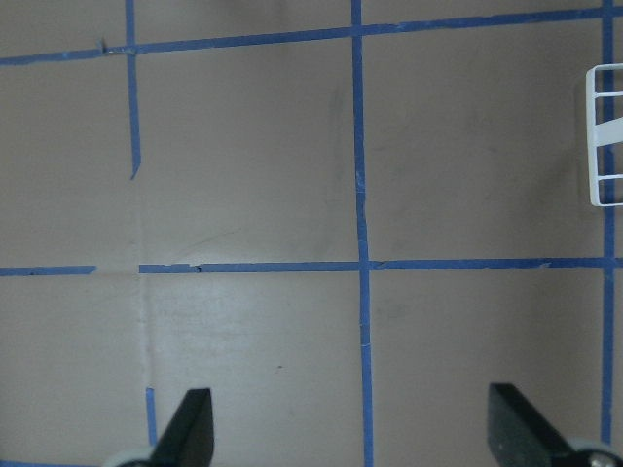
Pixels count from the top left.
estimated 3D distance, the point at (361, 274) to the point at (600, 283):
23.3 cm
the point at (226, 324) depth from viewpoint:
49.7 cm
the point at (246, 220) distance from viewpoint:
48.5 cm
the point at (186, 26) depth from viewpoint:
47.8 cm
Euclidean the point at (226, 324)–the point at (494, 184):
31.6 cm
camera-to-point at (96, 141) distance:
50.0 cm
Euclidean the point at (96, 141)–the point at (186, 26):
15.9 cm
